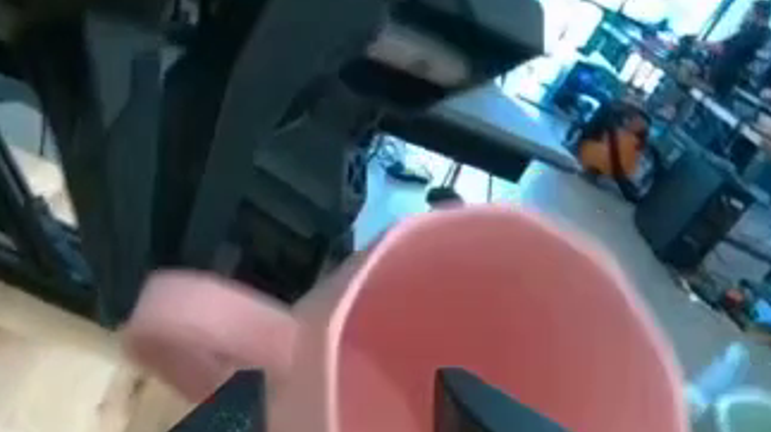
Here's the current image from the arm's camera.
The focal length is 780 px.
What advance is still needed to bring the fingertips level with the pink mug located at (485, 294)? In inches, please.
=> 2.9 inches.
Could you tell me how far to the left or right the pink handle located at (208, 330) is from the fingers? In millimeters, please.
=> 27 millimeters left.
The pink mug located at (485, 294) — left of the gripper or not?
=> No.
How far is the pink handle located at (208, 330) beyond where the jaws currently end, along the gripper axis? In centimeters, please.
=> 4.4 centimeters.
